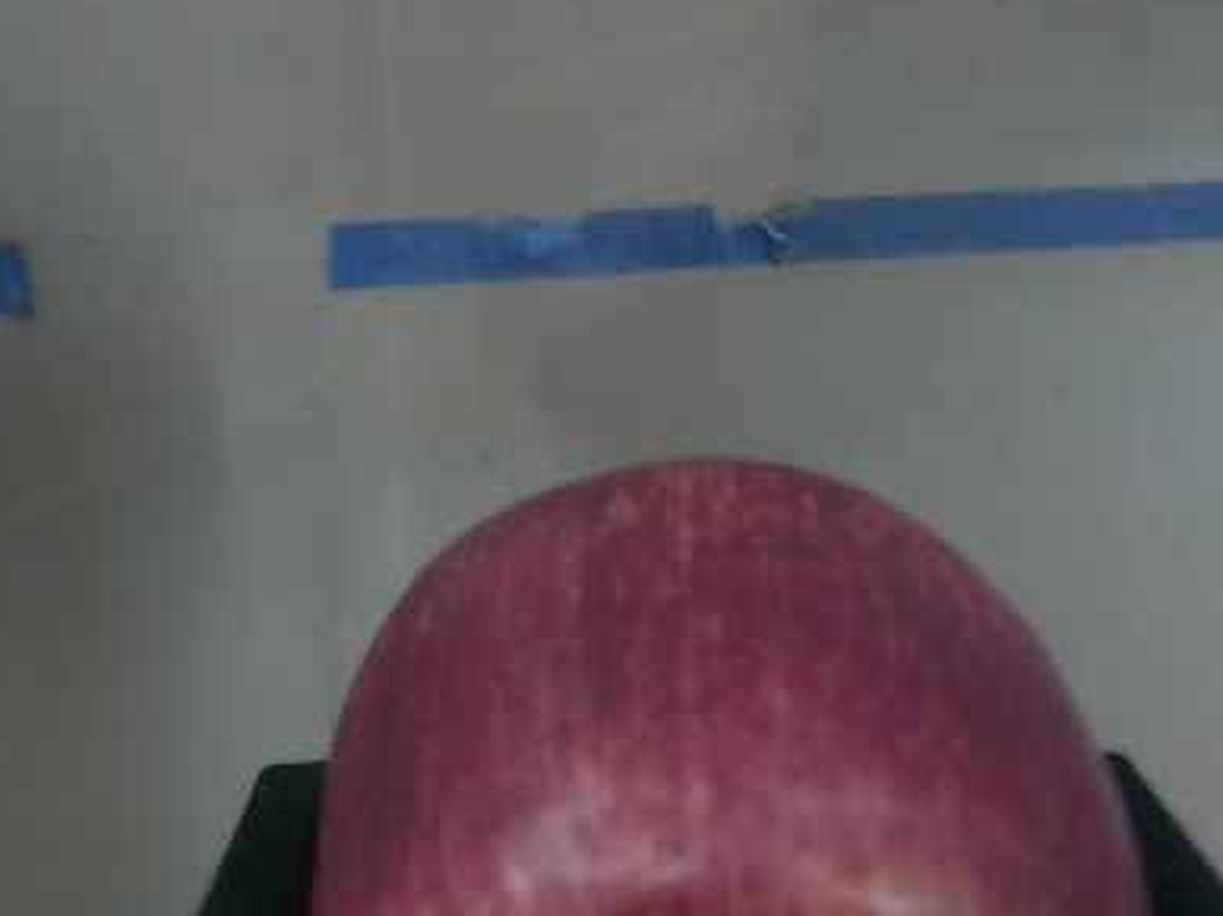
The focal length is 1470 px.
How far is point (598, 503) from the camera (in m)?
0.169
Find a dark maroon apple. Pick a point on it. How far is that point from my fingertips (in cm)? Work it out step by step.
Where the fingertips would meet: pixel (687, 815), depth ~ 16.0 cm
Dark maroon apple: pixel (709, 759), depth ~ 14.0 cm
Ahead = object depth - fingertip depth = 14.0 - 16.0 = -2.0 cm
Right of the fingertips ~ 0.0 cm
Down from the fingertips ~ -1.3 cm
Total distance = sqrt(ahead**2 + right**2 + down**2) = sqrt((-2.0)**2 + 0.0**2 + (-1.3)**2) = 2.4 cm
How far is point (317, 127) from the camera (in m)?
0.216
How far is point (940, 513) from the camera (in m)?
0.245
